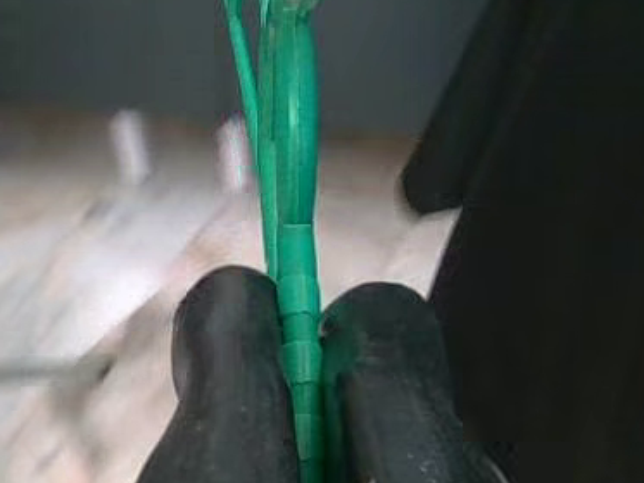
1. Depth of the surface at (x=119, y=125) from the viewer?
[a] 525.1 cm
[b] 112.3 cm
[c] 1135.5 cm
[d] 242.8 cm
b
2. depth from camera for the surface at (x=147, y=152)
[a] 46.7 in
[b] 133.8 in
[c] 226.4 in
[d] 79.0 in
a
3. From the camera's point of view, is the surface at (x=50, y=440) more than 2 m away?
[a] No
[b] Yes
a
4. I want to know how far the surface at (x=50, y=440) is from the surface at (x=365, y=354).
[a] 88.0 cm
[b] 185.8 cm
a
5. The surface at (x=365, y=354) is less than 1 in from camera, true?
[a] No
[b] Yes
a
